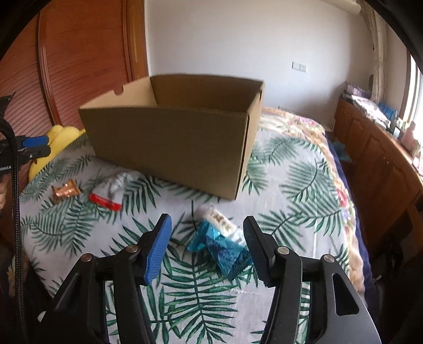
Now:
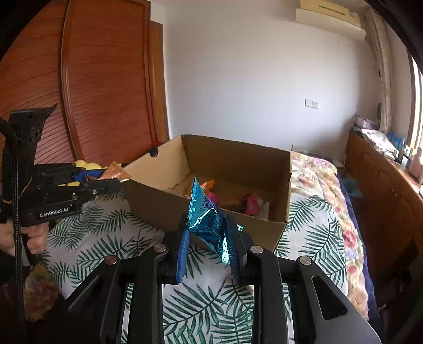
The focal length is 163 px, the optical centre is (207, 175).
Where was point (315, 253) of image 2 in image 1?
[301, 190]
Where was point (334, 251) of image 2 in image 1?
[324, 192]
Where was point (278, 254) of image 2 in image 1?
[253, 187]
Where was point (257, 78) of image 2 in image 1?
[242, 39]
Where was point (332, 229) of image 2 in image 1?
[320, 168]
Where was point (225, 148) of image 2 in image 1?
[194, 82]
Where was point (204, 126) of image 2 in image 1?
hidden
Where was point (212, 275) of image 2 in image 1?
[167, 208]
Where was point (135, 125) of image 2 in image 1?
[114, 87]
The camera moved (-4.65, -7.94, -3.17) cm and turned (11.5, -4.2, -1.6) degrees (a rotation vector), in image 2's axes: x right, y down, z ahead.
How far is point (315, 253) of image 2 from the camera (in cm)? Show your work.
In image 1: (301, 190)
Lens distortion: too large to triangulate
Depth by eye ≈ 23.8 cm
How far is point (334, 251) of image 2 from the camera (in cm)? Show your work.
In image 1: (324, 192)
Lens distortion: too large to triangulate
Depth by eye ≈ 22.9 cm
